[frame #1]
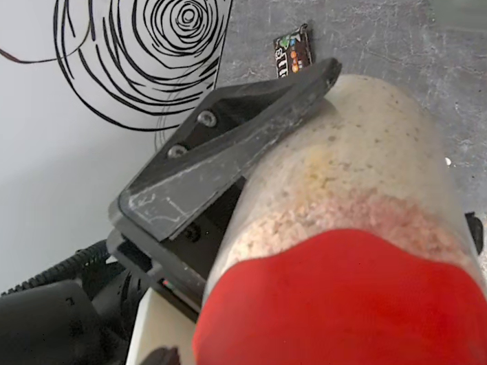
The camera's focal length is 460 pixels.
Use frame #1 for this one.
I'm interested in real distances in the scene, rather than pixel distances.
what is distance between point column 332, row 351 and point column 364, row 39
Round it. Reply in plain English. Going straight from point column 332, row 351 to point column 364, row 39 covers 43 cm.
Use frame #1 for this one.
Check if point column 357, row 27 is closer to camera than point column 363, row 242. no
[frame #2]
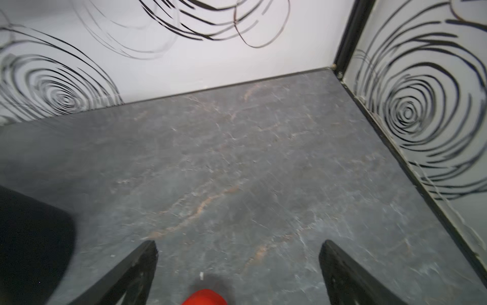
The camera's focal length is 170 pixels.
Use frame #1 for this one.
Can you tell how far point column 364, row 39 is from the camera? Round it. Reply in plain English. Point column 364, row 39 has a depth from the camera of 46 cm.
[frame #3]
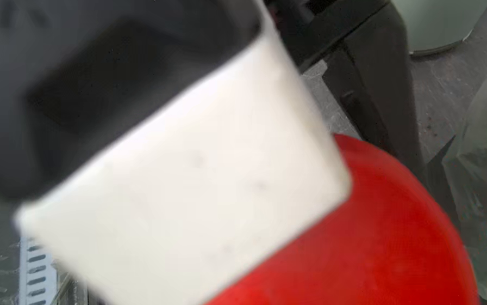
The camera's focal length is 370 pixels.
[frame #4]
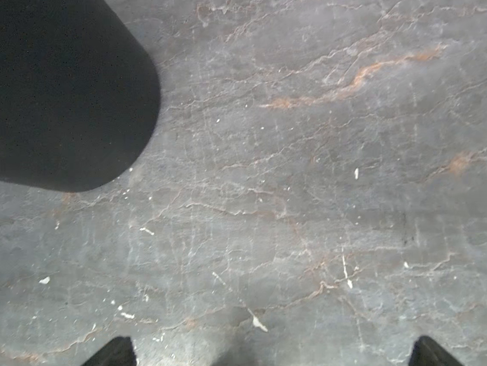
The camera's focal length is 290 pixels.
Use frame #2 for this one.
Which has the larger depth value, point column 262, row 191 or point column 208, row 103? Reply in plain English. Looking at point column 262, row 191 and point column 208, row 103, the one further back is point column 208, row 103.
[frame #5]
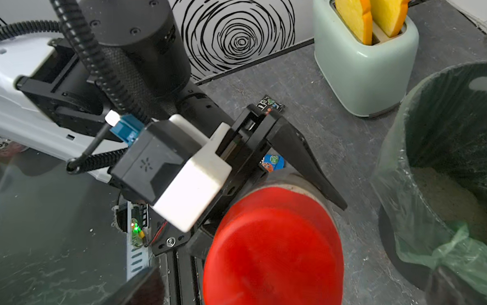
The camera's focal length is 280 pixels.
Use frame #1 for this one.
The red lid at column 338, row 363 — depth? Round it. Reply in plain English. From where the picture was taken, the red lid at column 338, row 363 is about 8 cm away.
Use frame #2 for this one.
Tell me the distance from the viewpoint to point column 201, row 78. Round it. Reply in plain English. Point column 201, row 78 is at a depth of 47 cm.
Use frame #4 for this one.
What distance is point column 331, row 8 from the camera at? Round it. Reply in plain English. The distance between the lens and point column 331, row 8 is 29 cm.
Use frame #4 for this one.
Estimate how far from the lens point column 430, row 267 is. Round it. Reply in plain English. Along the camera's viewing axis, point column 430, row 267 is 22 cm out.
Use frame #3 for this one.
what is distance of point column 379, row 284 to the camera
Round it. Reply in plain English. The distance between the lens and point column 379, row 284 is 7 cm.
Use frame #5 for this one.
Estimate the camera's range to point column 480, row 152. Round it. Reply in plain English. Point column 480, row 152 is at a depth of 31 cm.
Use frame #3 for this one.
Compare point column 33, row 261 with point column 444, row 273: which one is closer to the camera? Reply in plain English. The nearer to the camera, of point column 33, row 261 and point column 444, row 273, is point column 444, row 273.
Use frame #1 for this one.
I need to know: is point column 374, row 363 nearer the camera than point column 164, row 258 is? yes
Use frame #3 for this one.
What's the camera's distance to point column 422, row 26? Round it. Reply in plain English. From where the picture was taken, point column 422, row 26 is about 40 cm away.
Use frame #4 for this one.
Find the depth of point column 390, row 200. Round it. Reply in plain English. Point column 390, row 200 appears at a camera distance of 24 cm.
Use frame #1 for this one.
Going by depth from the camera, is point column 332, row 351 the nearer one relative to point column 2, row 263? yes
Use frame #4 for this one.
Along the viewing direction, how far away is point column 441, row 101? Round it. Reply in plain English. From the lens, point column 441, row 101 is about 24 cm away.
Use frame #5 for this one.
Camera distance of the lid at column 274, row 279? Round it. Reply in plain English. Looking through the camera, the lid at column 274, row 279 is about 11 cm away.
